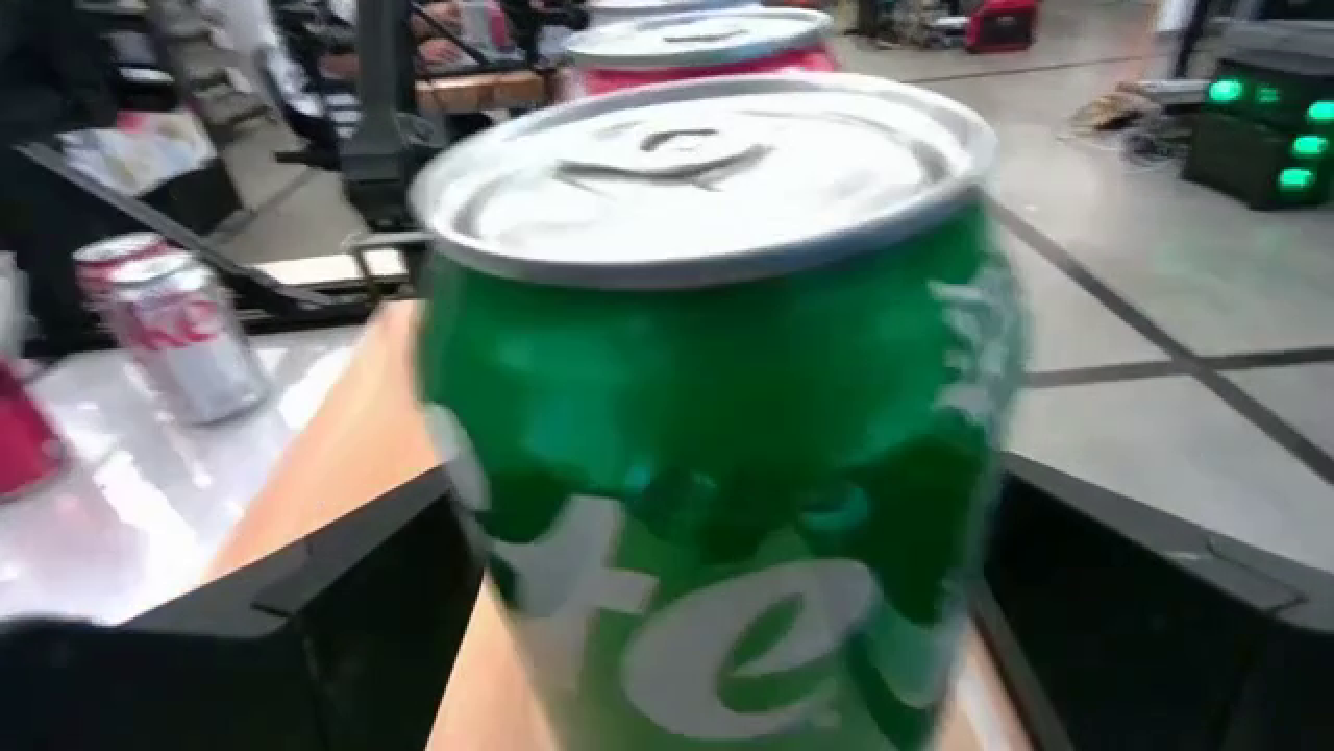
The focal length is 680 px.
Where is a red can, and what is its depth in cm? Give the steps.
Position in the image: (747, 40)
Edges: (573, 61), (828, 34)
Apparent size = √((828 - 573)² + (61 - 34)²) = 256 px
Actual size ≈ 5.4 cm
Depth = focal length · actual size / apparent size = 680 · 5.4 / 256 = 14.3 cm
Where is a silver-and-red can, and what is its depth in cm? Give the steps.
Position in the image: (169, 305)
Edges: (142, 259), (221, 417)
Apparent size = √((221 - 142)² + (417 - 259)²) = 177 px
Actual size ≈ 12.9 cm
Depth = focal length · actual size / apparent size = 680 · 12.9 / 177 = 49.6 cm
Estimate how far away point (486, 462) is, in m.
0.064
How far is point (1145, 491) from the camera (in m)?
1.419
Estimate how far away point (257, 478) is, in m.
0.476
